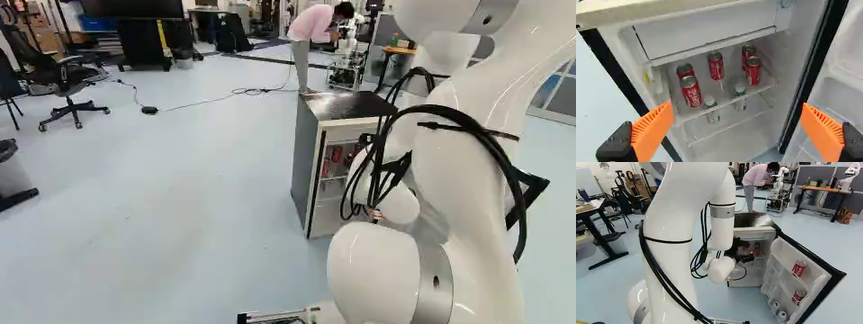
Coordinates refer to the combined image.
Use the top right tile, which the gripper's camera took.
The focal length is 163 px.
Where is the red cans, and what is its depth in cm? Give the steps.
Pixel: (690, 91)
Edge pixels: (686, 76), (696, 107)
Span in the image = sqrt((696 - 686)^2 + (107 - 76)^2) = 33 px
True span ≈ 11.1 cm
Distance = focal length * true span / span in the image = 163 * 11.1 / 33 = 54.8 cm
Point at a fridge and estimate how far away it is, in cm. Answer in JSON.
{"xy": [705, 0], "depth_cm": 24.8}
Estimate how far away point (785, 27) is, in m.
0.484
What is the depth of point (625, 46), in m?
0.255
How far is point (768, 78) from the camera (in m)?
0.671
